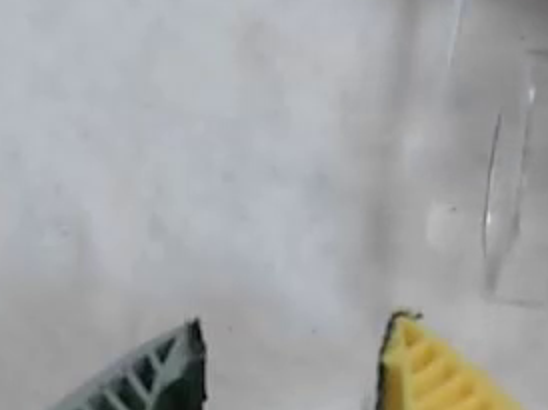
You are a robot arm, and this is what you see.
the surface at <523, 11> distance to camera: 0.179 meters
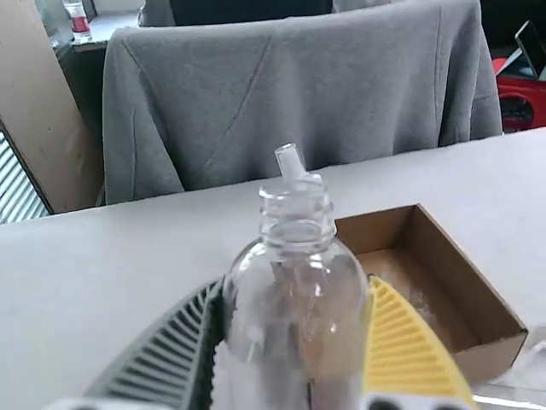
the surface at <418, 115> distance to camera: 0.567 meters
